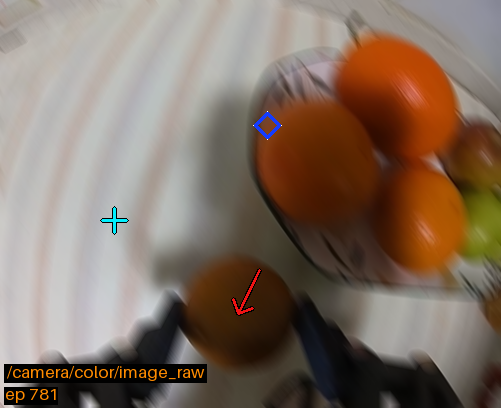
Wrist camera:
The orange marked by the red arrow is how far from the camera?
0.087 meters.
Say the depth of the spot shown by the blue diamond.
0.105 meters.
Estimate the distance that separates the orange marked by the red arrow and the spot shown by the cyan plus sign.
0.101 meters.
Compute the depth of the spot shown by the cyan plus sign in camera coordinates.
0.138 meters.
